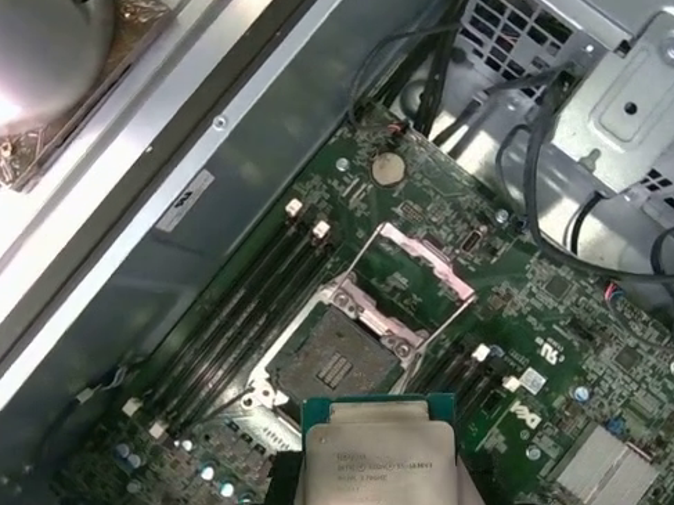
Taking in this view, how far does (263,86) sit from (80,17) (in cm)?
21.2

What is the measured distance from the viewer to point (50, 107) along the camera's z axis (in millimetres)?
350

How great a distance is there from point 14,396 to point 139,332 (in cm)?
11.5

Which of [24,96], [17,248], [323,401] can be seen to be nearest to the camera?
[323,401]

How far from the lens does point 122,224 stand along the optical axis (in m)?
0.185

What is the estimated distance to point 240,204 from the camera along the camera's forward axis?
0.286 meters

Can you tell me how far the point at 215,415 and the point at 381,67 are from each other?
0.753ft

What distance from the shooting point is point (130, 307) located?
259 millimetres

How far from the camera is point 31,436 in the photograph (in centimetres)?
26.0

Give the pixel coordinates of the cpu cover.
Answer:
[440,271]

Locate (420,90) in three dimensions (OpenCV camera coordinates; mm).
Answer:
(54, -104, 353)

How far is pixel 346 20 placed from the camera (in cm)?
22.7

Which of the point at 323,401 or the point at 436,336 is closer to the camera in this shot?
the point at 323,401

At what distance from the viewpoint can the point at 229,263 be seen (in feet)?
1.094

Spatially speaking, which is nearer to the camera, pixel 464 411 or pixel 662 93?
pixel 662 93

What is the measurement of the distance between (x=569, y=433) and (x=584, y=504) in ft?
0.128

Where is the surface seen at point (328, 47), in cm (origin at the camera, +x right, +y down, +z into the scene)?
(-0.3, -8.7, 23.6)

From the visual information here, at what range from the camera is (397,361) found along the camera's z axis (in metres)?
0.319
